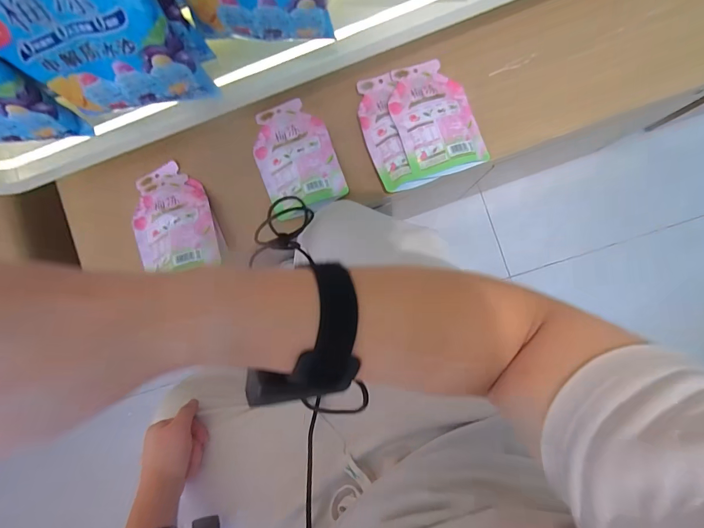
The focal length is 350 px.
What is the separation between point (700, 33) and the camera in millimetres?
563

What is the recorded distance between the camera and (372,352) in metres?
0.20

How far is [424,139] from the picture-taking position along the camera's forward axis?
54.7cm

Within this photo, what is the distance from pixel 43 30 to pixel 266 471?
519 millimetres

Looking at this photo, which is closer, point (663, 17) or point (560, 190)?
point (663, 17)

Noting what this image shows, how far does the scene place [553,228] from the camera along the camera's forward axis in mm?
970

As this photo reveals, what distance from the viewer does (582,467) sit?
0.15m

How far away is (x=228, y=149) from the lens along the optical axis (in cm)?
62.5

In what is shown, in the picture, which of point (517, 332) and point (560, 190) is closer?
point (517, 332)

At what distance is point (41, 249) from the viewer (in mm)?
721

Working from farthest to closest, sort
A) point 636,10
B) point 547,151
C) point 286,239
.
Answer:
1. point 547,151
2. point 636,10
3. point 286,239

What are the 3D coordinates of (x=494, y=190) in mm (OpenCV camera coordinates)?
(384, -197, 946)

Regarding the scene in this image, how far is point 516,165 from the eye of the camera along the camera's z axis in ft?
3.05

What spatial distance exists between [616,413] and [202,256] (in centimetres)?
53.2

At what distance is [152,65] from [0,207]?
525mm

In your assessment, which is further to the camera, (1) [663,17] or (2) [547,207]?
(2) [547,207]

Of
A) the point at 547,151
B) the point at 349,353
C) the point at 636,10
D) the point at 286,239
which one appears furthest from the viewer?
the point at 547,151

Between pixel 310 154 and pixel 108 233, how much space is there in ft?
1.32

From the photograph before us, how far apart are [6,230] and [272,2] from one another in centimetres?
66.3

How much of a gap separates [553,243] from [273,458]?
2.927 ft

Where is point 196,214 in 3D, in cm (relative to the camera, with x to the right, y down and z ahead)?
(-25.4, -8.2, 57.4)

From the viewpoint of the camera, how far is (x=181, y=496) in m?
0.45

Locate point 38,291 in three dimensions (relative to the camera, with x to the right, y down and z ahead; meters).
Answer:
(-0.128, 0.011, 0.144)
